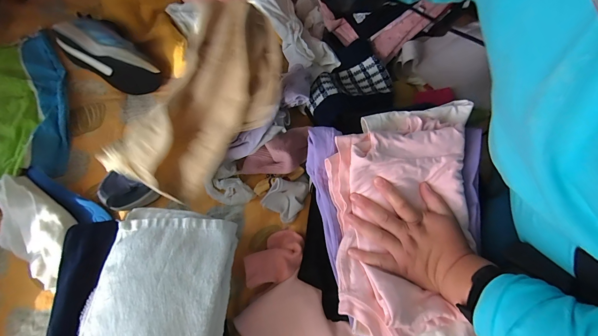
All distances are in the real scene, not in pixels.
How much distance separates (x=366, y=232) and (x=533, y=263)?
180mm

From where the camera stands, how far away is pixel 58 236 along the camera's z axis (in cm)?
45.9

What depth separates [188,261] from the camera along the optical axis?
0.365m

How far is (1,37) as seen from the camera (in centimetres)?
62.1

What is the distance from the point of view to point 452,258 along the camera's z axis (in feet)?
1.176

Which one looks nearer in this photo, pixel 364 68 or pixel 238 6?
pixel 238 6

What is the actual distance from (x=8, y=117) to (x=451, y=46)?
86.2 centimetres

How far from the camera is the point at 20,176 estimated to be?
47.3cm

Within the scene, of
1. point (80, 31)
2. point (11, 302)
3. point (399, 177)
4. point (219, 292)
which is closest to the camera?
point (219, 292)

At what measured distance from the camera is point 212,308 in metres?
0.338

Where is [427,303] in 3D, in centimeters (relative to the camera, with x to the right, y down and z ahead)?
(15.9, 16.9, 35.6)

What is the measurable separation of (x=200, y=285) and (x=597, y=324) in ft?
1.212

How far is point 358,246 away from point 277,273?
133 millimetres

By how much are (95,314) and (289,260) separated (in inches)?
10.08

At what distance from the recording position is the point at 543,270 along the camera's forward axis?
0.302m

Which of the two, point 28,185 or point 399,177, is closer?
point 399,177

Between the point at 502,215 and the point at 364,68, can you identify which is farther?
the point at 364,68

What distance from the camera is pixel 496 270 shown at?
1.024 ft

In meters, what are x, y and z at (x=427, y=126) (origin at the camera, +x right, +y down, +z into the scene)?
(0.170, -0.054, 0.380)

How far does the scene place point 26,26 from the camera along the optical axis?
2.098 ft

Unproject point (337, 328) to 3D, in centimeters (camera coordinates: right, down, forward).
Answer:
(5.4, 22.7, 40.6)

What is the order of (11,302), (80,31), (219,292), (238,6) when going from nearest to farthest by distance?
(238,6), (219,292), (11,302), (80,31)

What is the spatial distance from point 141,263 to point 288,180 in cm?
24.1
